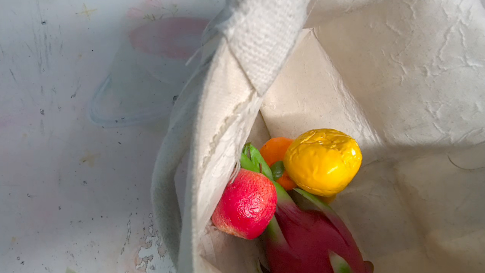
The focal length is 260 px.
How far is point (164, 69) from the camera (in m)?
0.370
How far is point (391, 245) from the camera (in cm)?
27.0
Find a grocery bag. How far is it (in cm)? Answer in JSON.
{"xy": [424, 56], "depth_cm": 20.0}
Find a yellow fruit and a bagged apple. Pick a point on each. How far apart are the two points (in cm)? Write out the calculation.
Yellow fruit: at (321, 161), depth ≈ 21.3 cm
Bagged apple: at (244, 209), depth ≈ 18.2 cm
Difference in the image plane ≈ 7.5 cm
Depth difference = 21.3 - 18.2 = 3.1 cm
Straight-line distance = √(difference in the image plane² + depth difference²) = √(7.5² + 3.1²) = 8.1 cm
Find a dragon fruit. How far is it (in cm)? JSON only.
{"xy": [313, 262], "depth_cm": 20.4}
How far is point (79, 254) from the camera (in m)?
0.282
